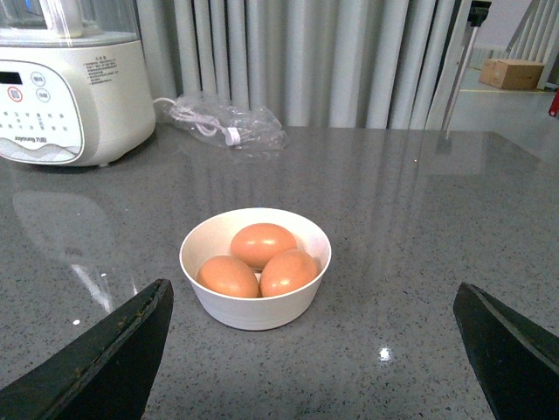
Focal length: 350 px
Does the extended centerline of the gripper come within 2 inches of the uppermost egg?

No.

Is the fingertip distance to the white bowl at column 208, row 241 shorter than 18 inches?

Yes.

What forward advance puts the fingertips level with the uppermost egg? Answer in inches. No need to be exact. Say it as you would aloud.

Seven inches.

